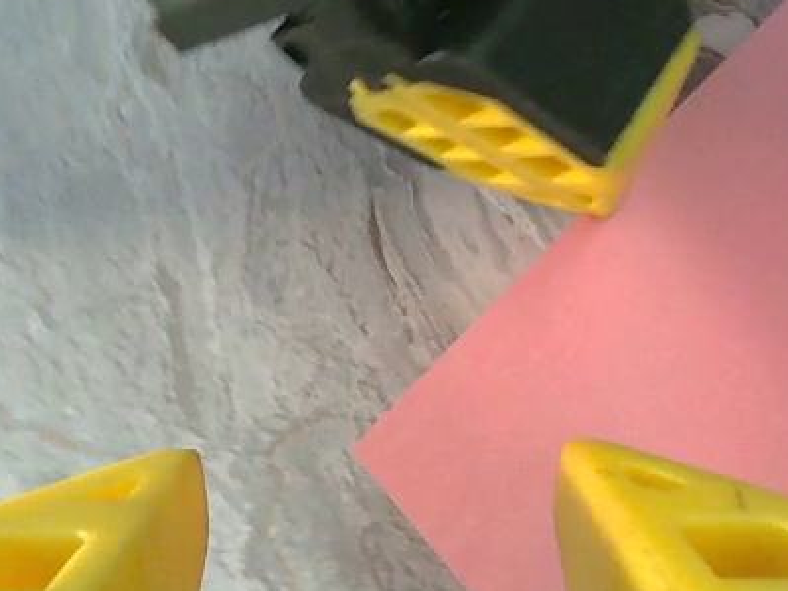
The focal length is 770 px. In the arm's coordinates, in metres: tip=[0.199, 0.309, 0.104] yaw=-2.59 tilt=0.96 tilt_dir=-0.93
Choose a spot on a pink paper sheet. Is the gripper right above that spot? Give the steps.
Pink paper sheet: at (781, 319)
Spot straight below the gripper: (427, 533)
Gap right in the image ≈ 0.074 m
Gap up in the image ≈ 0.039 m
Image right, in the arm's axes = (cos(yaw), sin(yaw)) = (cos(-2.59), sin(-2.59)) = (-0.852, -0.524)
Image up, in the arm's axes = (-sin(yaw), cos(yaw)) = (0.524, -0.852)
Move = gap right × image right + gap up × image up = 0.074 × (-0.852, -0.524) + 0.039 × (0.524, -0.852) = (-0.043, -0.072) m
New position = tip + move = (0.199, 0.309) + (-0.043, -0.072) = (0.156, 0.237) m
Distance to move = √((-0.043)² + (-0.072)²) = 0.084 m
Lined up (within 0.02 m)? 0.084 ≥ 0.02, so no
